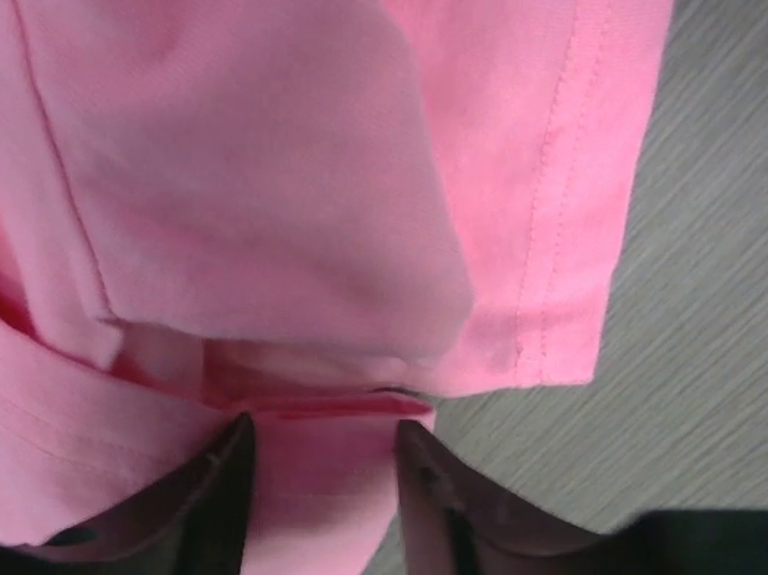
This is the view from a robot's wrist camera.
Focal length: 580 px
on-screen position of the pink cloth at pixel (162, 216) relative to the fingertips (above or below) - above
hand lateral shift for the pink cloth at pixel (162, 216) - 28 millimetres to the left
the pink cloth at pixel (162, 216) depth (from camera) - 100 millimetres
